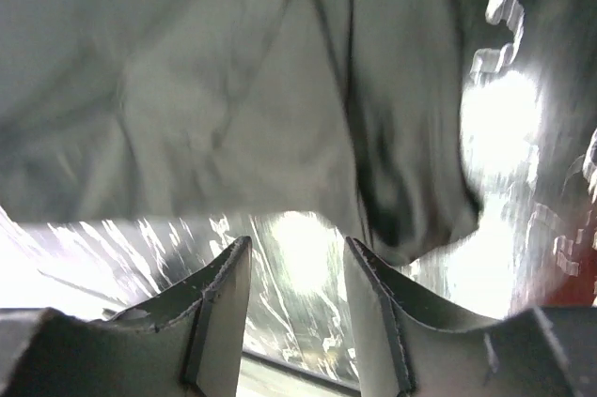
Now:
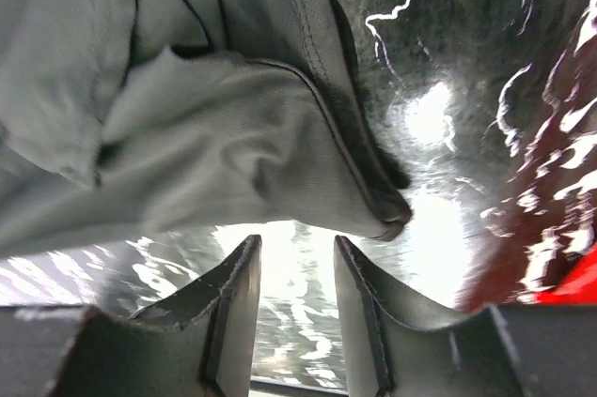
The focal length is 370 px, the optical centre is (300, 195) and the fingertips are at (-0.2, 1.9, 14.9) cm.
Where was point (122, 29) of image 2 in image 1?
[260, 35]
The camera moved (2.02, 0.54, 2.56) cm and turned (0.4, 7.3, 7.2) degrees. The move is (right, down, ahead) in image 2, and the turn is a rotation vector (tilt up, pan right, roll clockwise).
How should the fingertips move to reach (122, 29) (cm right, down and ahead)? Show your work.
Match in image 1: (260, 35)
Lens distortion: small
Without the rotation = (260, 35) rotated by (-0.4, -7.3, -7.2) degrees = (191, 43)
Disparity in x = 191 - 122 = 69 px
Pixels from centre = 191 - 300 = -109 px
Depth = (focal length * move right - pixels from centre * move ahead) / disparity = (370 * 2.02 - (-109) * 2.56) / 69 = (747.4 - (-279.04)) / 69 = 1026.44 / 69 = 14.9 cm
Right of the camera ~ -7.3 cm
Down from the camera ~ -6.8 cm
From the fingertips = (right, down, depth) - fingertips = (-7.3, -6.8, 14.9) - (-0.2, 1.9, 14.9) = (-7.1, -8.7, 0.0) cm
Between the fingers? no
